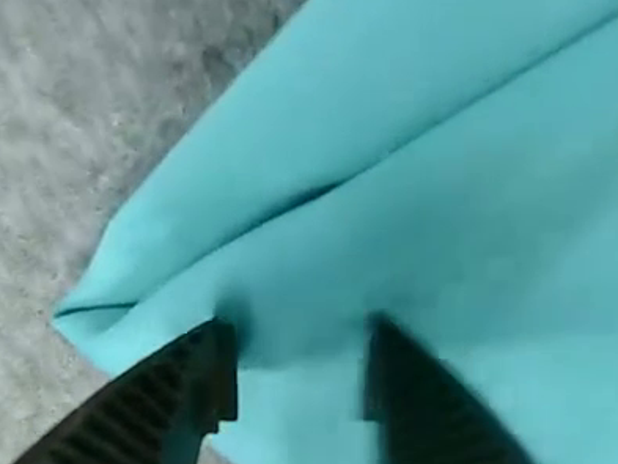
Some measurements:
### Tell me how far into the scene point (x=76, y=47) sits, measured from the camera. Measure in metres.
0.123 metres from the camera.

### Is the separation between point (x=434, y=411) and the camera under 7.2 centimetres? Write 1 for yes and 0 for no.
0

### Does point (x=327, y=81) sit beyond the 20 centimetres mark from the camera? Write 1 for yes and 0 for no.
0

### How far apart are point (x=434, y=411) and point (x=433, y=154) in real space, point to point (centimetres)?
Roughly 5.0 centimetres.

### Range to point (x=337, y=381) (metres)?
Roughly 0.155 metres from the viewpoint.

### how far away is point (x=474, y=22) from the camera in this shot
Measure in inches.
4.8 inches from the camera.

